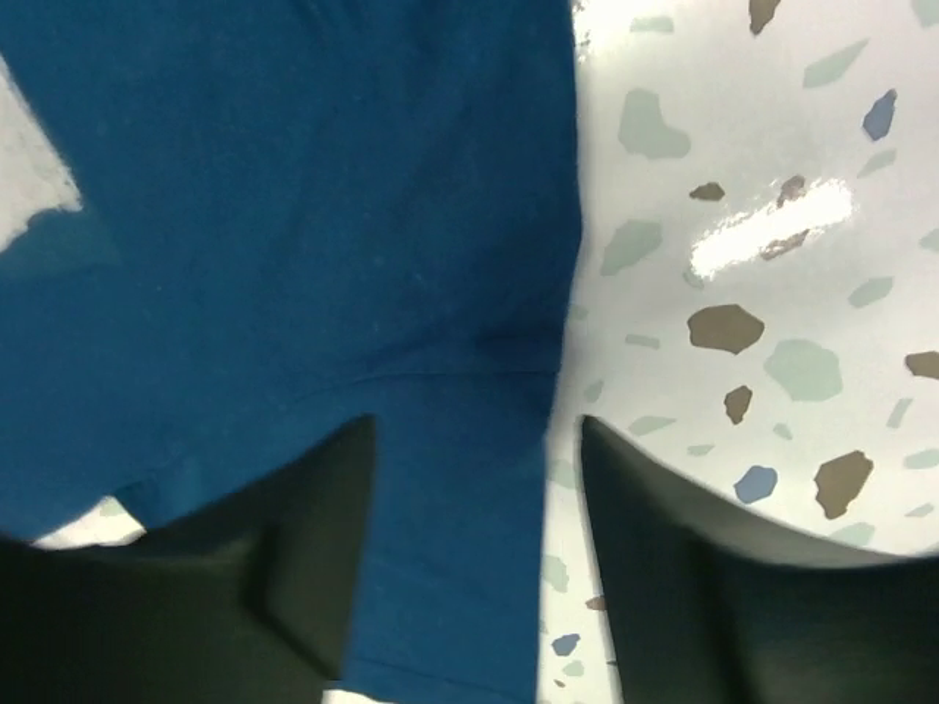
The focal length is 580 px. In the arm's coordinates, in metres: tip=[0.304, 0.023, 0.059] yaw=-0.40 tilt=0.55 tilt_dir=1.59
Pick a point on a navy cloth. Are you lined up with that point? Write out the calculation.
Navy cloth: at (324, 233)
Going straight down, the gripper lands at: (512, 362)
Offset right in the picture ≈ -0.062 m
Offset up in the picture ≈ 0.041 m
Picture right, in the arm's axes = (cos(yaw), sin(yaw)) = (cos(-0.40), sin(-0.40)) = (0.921, -0.389)
Picture up, in the arm's axes = (-sin(yaw), cos(yaw)) = (0.389, 0.921)
Move = offset right · picture right + offset up · picture up = -0.062 · (0.921, -0.389) + 0.041 · (0.389, 0.921) = (-0.041, 0.062) m
New position = tip + move = (0.304, 0.023) + (-0.041, 0.062) = (0.263, 0.085) m
Distance to move = √((-0.041)² + 0.062²) = 0.074 m
Lined up (within 0.02 m)? 0.074 ≥ 0.02, so no
